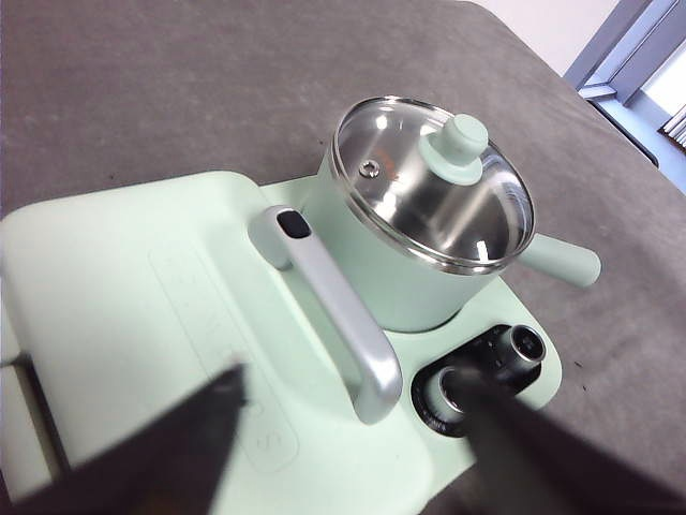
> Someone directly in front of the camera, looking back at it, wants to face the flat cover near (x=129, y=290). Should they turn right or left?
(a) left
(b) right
b
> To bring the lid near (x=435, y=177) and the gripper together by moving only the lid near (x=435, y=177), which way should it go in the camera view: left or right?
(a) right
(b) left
b
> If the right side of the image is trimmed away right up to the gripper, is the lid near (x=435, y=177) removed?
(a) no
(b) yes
b
